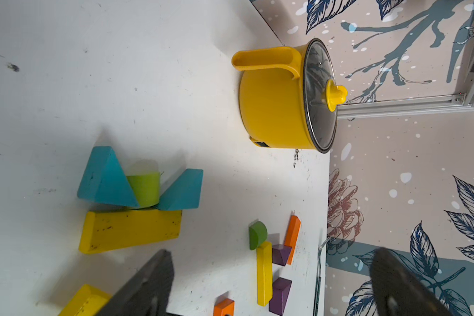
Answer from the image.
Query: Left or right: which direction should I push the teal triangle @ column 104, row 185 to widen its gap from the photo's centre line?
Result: left
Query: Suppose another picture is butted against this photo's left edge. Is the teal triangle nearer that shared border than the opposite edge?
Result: yes
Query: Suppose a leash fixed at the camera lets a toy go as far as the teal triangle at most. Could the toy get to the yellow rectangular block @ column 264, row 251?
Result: no
